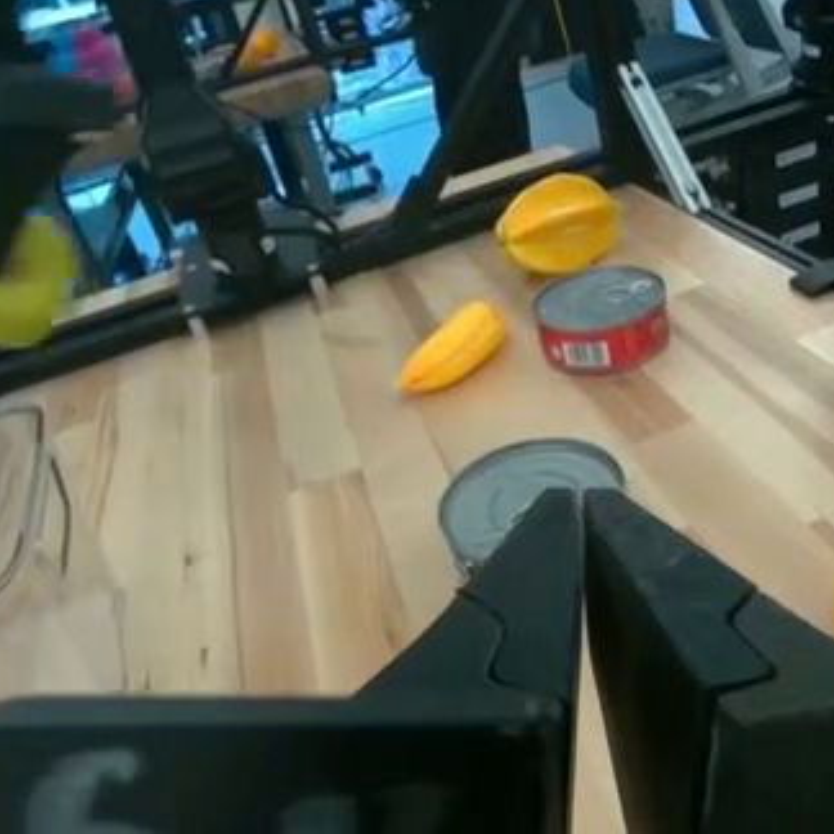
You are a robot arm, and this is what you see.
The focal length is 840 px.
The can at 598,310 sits 51.2 cm from the camera.
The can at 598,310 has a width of 8.0 cm.
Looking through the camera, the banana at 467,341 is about 53.7 cm away.
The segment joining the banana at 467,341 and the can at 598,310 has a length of 8.7 cm.
